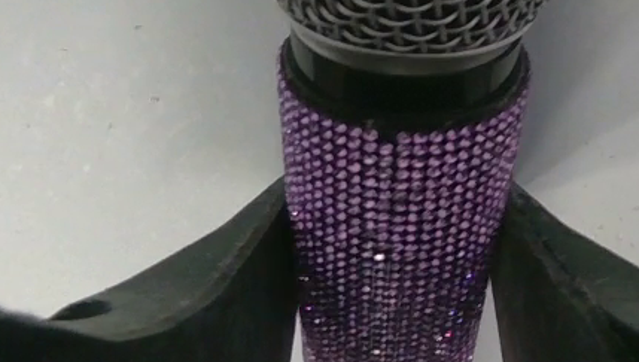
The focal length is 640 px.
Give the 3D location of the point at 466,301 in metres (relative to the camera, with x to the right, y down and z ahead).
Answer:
(0.029, 0.023, 0.124)

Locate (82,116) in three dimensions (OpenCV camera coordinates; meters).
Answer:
(-0.053, -0.015, 0.150)

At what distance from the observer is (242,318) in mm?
92

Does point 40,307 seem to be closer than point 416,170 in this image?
No

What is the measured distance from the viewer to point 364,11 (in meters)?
0.081

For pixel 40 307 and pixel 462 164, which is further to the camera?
pixel 40 307

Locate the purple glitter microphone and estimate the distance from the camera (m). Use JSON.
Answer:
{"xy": [401, 155], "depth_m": 0.096}

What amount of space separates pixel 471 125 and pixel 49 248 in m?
0.130

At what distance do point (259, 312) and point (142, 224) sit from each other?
0.077 meters

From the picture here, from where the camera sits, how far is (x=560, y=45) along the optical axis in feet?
0.402

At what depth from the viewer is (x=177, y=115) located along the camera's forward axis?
0.147 m

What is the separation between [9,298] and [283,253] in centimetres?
11.5

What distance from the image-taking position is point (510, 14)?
0.083 meters

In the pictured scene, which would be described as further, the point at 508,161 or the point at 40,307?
the point at 40,307

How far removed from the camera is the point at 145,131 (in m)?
0.151

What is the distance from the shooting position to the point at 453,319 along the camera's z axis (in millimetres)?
125

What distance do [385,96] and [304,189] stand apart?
0.081 ft

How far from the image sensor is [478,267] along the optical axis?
0.120 m
